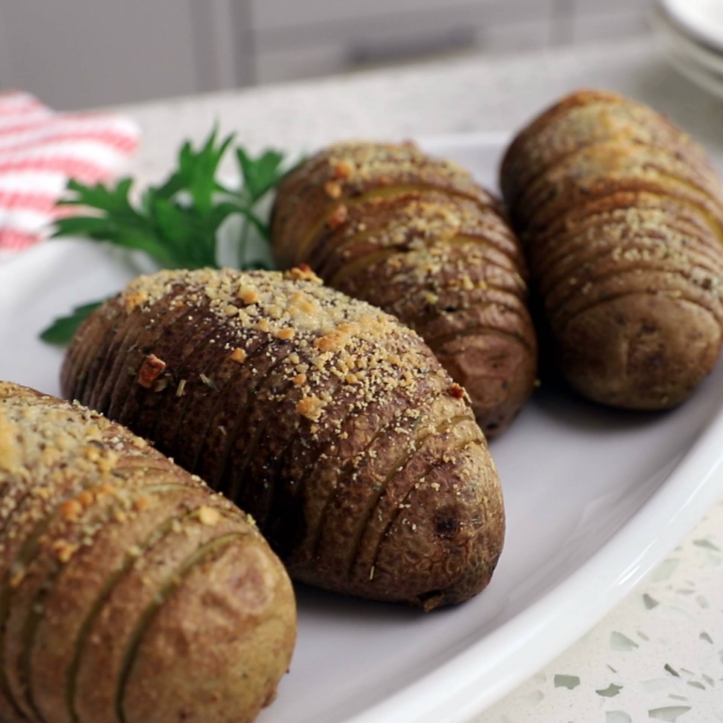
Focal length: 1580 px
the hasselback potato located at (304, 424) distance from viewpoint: 12.2 inches
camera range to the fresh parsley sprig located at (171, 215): 16.5 inches
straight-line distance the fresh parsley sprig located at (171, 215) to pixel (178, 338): 3.8 inches
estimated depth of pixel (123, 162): 21.2 inches
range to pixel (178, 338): 12.9 inches
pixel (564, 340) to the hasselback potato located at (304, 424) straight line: 3.4 inches
